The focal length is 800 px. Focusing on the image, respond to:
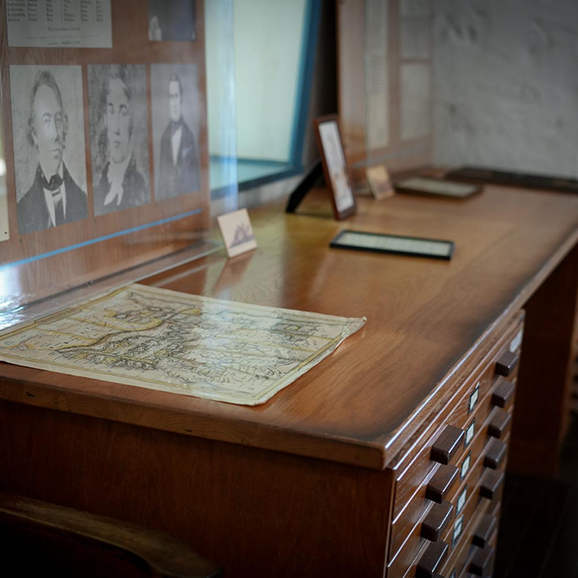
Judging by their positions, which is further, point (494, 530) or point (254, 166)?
point (254, 166)

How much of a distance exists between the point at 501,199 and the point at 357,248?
1.07 metres

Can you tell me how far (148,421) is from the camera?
1146 millimetres

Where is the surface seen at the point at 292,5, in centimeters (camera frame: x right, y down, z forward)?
(1, -95, 267)

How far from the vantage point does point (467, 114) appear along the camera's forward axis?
3.96 meters

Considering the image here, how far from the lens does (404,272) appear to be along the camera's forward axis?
1897mm

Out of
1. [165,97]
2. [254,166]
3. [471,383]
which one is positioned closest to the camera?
[471,383]

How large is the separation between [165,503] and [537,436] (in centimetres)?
215

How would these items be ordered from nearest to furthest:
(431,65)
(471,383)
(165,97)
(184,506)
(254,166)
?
1. (184,506)
2. (471,383)
3. (165,97)
4. (254,166)
5. (431,65)

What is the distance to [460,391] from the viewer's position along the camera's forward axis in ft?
4.62

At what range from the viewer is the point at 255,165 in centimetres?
266

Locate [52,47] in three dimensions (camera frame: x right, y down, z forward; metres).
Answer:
(-0.43, -0.44, 1.45)

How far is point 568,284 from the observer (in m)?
2.88

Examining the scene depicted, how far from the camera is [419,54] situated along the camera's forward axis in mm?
3574

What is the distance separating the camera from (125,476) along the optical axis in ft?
4.02

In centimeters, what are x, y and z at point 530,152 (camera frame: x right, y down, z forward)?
(117, -66, 384)

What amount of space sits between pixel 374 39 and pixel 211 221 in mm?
1407

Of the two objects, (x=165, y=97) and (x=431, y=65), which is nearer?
(x=165, y=97)

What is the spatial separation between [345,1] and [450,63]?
1261 mm

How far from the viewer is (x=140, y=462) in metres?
1.21

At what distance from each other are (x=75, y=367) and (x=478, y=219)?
1.68 metres

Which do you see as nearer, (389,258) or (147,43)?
(147,43)

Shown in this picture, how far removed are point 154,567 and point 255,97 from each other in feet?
6.09
